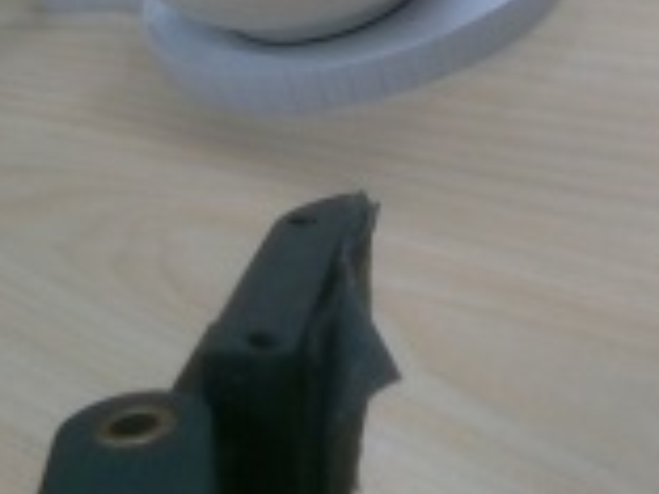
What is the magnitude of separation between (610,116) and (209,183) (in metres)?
0.126

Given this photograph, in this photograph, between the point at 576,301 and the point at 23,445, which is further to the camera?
the point at 23,445

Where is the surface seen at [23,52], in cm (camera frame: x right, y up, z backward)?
(-12.7, 8.2, -40.5)

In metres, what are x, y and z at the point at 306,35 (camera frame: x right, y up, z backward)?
(-0.007, 0.071, -0.307)

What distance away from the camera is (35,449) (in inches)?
9.20

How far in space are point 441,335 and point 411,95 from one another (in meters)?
0.107

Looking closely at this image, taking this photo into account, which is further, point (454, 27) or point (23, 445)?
point (454, 27)

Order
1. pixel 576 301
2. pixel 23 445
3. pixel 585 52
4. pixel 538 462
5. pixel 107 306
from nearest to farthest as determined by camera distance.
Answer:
pixel 538 462 → pixel 576 301 → pixel 23 445 → pixel 107 306 → pixel 585 52

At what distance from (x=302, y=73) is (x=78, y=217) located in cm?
8.4

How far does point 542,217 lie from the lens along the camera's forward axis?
0.790 ft

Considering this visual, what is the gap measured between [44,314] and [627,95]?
0.596ft

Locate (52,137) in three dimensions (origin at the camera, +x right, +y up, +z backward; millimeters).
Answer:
(-97, 40, -344)

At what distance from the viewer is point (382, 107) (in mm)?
300

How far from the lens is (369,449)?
0.204 metres

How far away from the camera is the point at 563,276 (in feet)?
0.734

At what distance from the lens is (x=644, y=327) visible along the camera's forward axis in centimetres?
20.4

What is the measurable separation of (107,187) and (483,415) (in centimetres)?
16.1

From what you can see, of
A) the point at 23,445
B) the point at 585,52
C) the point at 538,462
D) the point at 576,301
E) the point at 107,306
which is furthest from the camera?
the point at 585,52

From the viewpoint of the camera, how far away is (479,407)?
0.665 ft

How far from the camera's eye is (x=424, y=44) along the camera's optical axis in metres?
0.295

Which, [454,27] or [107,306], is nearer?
[107,306]

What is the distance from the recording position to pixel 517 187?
9.94 inches

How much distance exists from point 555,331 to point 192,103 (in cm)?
17.5
